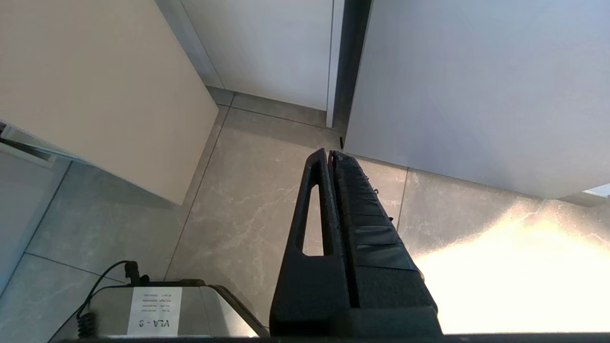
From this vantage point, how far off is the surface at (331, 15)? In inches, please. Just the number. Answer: 21.7
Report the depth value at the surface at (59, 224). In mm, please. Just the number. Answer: 887
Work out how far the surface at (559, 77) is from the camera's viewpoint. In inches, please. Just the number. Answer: 17.4
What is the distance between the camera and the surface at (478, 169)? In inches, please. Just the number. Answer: 30.0
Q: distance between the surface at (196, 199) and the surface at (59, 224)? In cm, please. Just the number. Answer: 40.7
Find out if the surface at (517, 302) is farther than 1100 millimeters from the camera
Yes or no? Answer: No
